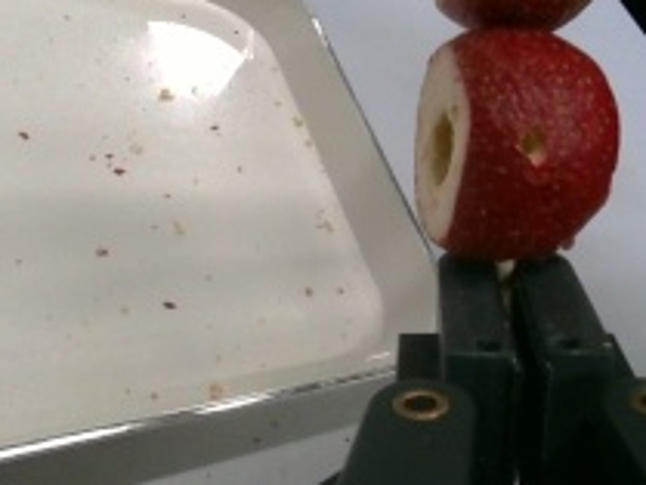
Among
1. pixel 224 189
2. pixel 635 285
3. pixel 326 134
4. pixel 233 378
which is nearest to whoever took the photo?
pixel 233 378

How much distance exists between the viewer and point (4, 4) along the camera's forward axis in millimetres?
186

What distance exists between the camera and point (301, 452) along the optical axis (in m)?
0.150

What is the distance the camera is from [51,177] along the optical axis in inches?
6.34

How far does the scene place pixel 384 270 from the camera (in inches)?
7.33

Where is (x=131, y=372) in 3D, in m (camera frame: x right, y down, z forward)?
(-0.038, 0.026, 0.142)

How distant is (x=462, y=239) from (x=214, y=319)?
8.1 centimetres

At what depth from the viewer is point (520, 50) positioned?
0.082 m

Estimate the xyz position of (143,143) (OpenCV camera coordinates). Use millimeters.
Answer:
(-44, -25, 179)

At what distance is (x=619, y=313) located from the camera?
9.37 inches

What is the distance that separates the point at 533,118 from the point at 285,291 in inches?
3.99

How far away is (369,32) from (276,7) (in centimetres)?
5.7

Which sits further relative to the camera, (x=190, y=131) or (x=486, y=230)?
(x=190, y=131)

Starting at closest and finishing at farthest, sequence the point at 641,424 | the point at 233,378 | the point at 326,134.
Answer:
the point at 641,424 → the point at 233,378 → the point at 326,134

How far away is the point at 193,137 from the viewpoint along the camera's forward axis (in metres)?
0.188

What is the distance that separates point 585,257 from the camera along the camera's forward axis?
249 millimetres

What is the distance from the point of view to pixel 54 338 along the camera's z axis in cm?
14.0

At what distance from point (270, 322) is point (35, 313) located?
4.9cm

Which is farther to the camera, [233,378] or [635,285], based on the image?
[635,285]

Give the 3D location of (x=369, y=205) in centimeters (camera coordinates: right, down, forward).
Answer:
(1.4, -1.1, 19.3)

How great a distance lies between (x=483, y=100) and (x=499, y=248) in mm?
21

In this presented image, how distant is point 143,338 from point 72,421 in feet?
0.074

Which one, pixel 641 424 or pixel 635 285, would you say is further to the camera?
pixel 635 285
